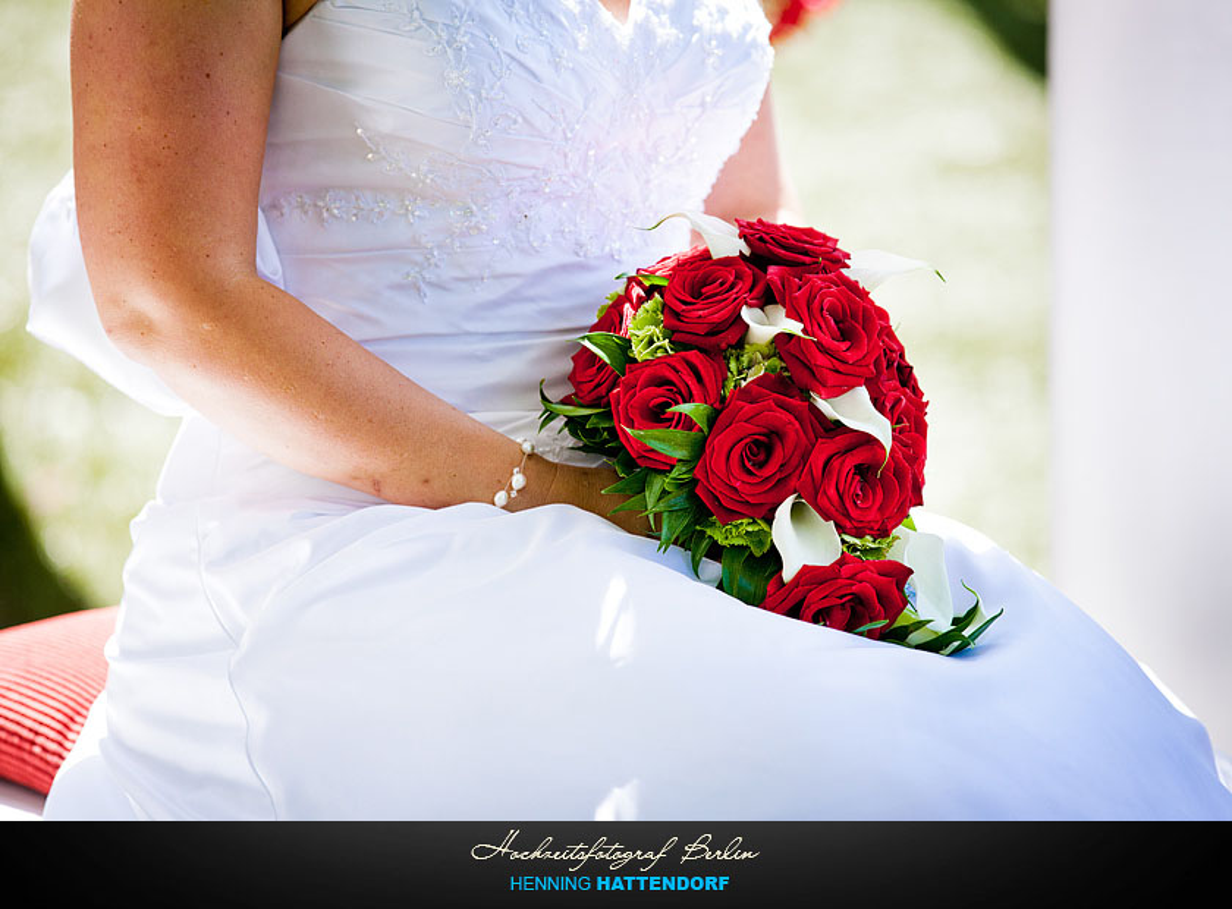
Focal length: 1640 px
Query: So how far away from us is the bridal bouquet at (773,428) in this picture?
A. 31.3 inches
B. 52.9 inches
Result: A
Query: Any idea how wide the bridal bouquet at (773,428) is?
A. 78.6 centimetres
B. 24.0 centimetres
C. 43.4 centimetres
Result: B
